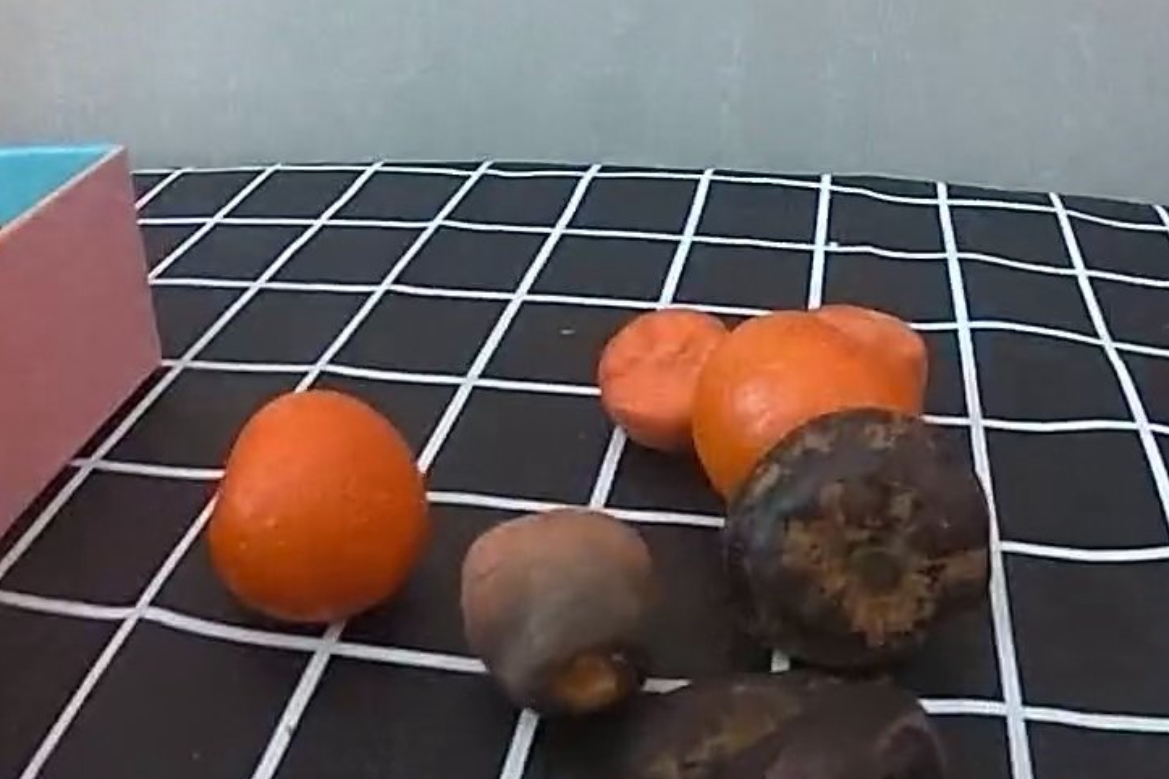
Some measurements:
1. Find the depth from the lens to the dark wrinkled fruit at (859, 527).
Approx. 0.187 m.
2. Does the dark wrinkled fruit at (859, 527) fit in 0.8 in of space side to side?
No.
